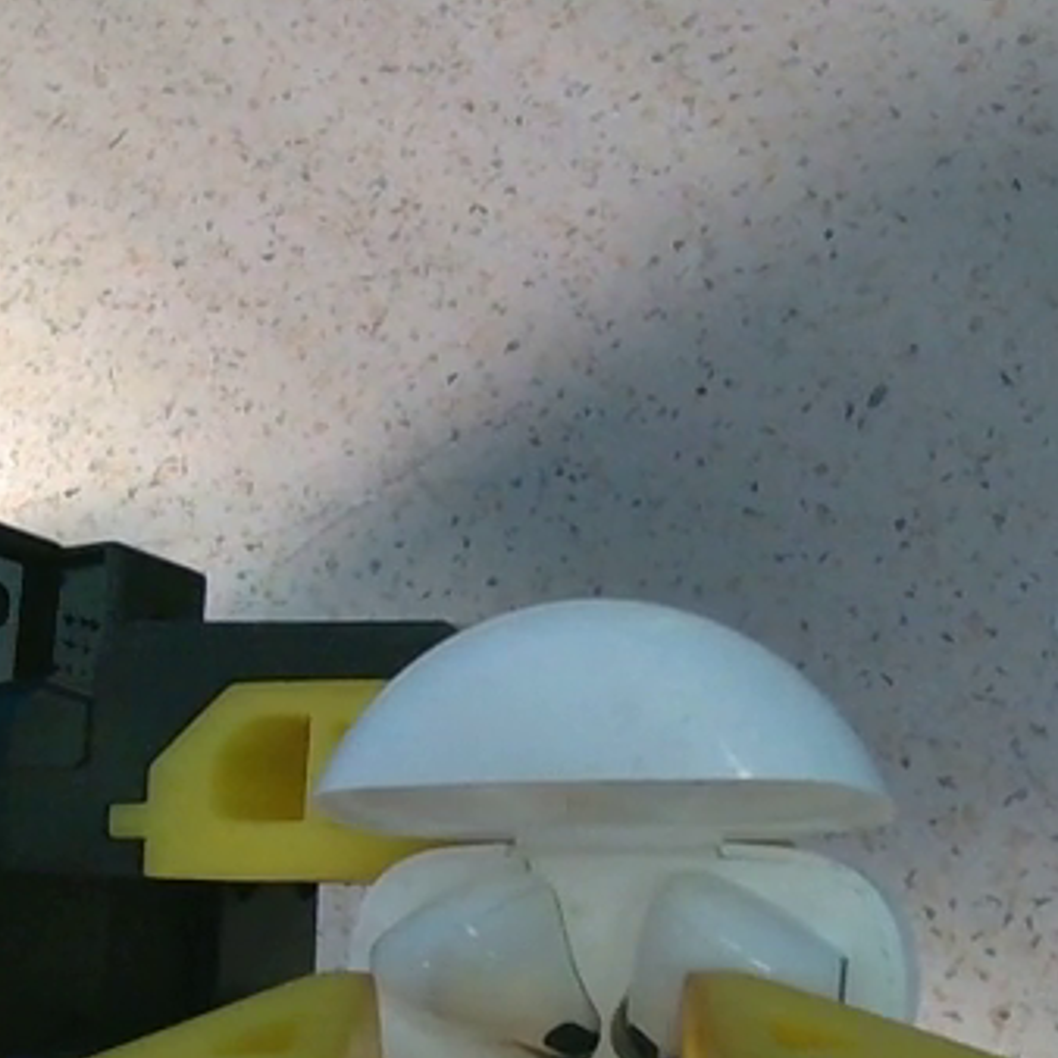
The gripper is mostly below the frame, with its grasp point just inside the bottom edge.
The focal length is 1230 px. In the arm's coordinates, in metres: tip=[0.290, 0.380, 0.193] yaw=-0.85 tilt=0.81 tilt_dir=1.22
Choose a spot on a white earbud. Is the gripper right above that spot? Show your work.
White earbud: pixel (705, 924)
Spot straight below the gripper: (565, 1024)
Error right in the picture ≈ 0.011 m
Error up in the picture ≈ 0.009 m
Picture right, in the arm's axes = (cos(yaw), sin(yaw)) = (cos(-0.85), sin(-0.85)) = (0.660, -0.751)
Picture up, in the arm's axes = (-sin(yaw), cos(yaw)) = (0.751, 0.660)
Move = error right × picture right + error up × picture up = 0.011 × (0.660, -0.751) + 0.009 × (0.751, 0.660) = (0.014, -0.002) m
Target = tip + move = (0.290, 0.380) + (0.014, -0.002) = (0.304, 0.378) m
Length of the move = √(0.014² + (-0.002)²) = 0.014 m
Lined up (within 0.02 m)? 0.014 < 0.02, so yes
